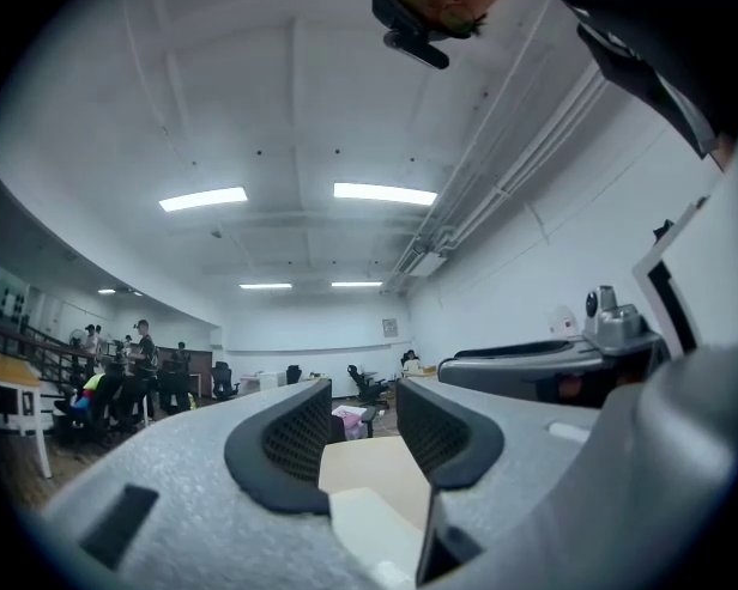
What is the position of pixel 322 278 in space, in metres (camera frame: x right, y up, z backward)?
(-1.184, 0.431, -4.556)

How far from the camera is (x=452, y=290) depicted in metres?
3.795

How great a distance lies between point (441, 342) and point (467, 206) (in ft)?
10.003

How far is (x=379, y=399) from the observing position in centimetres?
413.9

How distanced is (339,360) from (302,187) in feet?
14.616

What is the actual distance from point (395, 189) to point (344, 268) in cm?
297.8

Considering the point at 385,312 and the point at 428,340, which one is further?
the point at 385,312

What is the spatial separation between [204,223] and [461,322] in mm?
5338

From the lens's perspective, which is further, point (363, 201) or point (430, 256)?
point (430, 256)

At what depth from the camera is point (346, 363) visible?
5093 mm

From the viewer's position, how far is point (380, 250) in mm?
4237

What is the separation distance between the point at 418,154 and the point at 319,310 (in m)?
4.616

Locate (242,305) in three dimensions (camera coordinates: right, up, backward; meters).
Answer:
(-3.858, -0.349, -4.876)

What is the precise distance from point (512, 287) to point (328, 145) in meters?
3.301

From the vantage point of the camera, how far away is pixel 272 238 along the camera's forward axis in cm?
337.9

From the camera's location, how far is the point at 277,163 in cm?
204.6

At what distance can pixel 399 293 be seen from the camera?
19.982 ft

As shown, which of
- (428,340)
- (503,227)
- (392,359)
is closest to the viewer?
(503,227)

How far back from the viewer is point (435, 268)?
3955 mm

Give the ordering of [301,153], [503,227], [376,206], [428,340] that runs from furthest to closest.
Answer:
[428,340] > [376,206] > [503,227] > [301,153]

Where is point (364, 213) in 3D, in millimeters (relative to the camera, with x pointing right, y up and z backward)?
(-71, 1443, -3039)

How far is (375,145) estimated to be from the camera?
79.67 inches

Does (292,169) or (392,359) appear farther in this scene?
(392,359)
